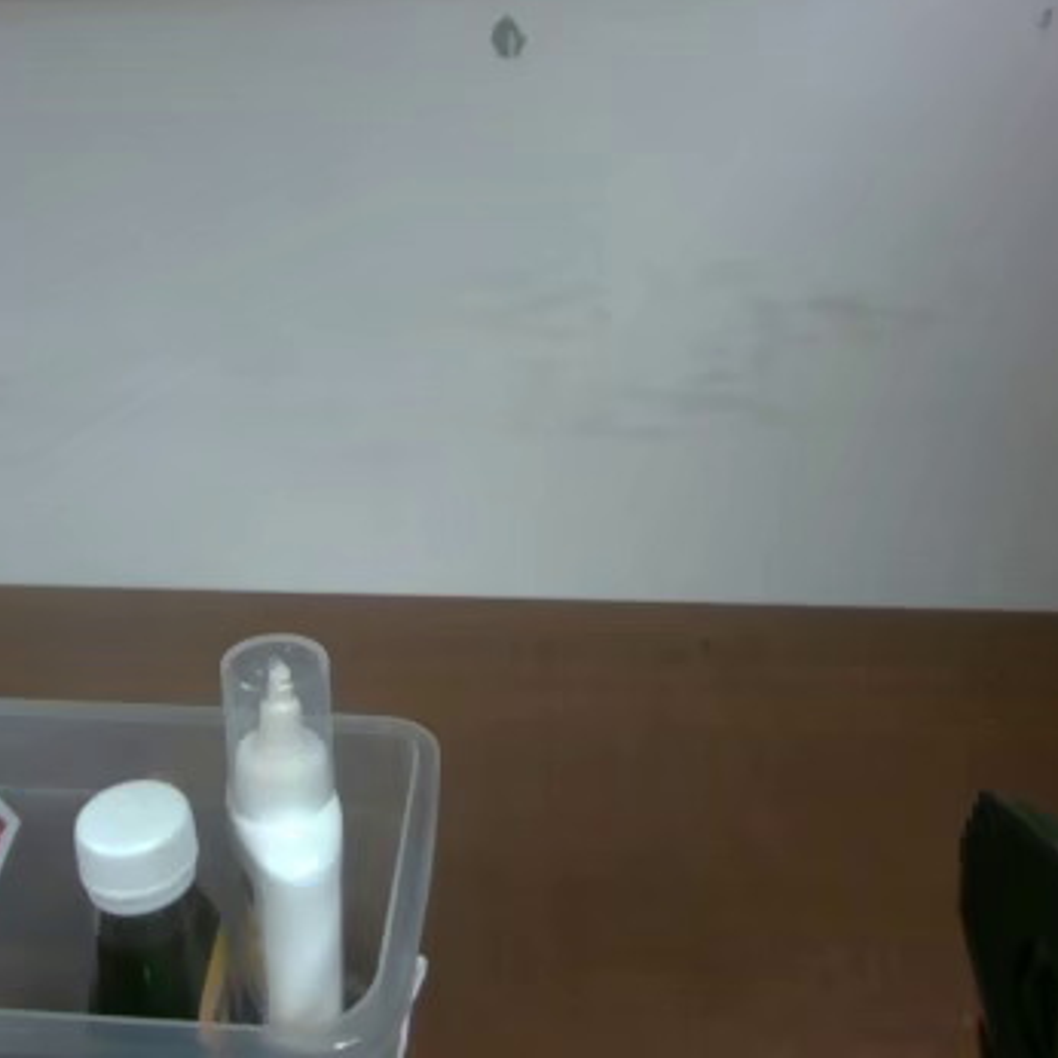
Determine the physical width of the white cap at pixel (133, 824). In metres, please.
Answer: 0.030
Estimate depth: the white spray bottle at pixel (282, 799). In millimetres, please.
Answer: 275
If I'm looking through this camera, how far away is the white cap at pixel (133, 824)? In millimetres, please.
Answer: 257
